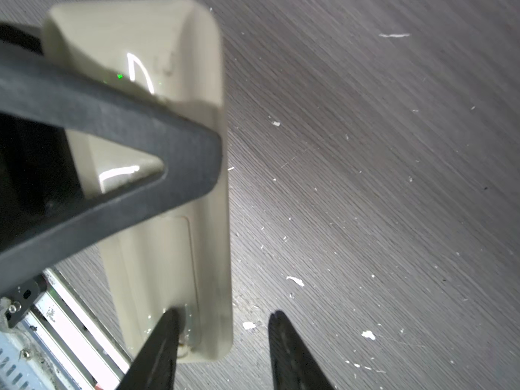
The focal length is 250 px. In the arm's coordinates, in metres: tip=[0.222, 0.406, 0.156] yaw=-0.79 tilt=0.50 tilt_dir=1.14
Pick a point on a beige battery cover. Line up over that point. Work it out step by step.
Beige battery cover: pixel (145, 46)
Spot straight below the gripper: (222, 322)
Offset right in the picture ≈ -0.012 m
Offset up in the picture ≈ 0.081 m
Picture right, in the arm's axes = (cos(yaw), sin(yaw)) = (cos(-0.79), sin(-0.79)) = (0.704, -0.710)
Picture up, in the arm's axes = (-sin(yaw), cos(yaw)) = (0.710, 0.704)
Move = offset right · picture right + offset up · picture up = -0.012 · (0.704, -0.710) + 0.081 · (0.710, 0.704) = (0.049, 0.066) m
Target = tip + move = (0.222, 0.406) + (0.049, 0.066) = (0.271, 0.472) m
Distance to move = √(0.049² + 0.066²) = 0.082 m
Lined up to begin with (within 0.02 m)? 0.082 ≥ 0.02, so no
